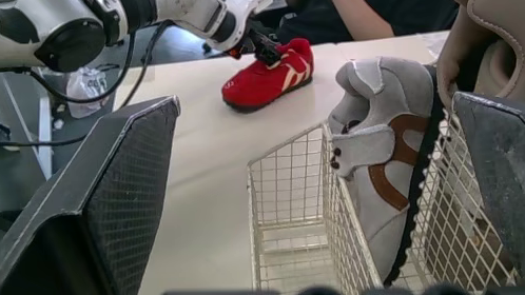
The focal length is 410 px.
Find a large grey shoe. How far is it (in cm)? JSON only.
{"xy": [385, 121], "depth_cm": 25.5}
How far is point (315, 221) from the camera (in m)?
0.413
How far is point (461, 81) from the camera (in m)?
0.248
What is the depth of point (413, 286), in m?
0.350
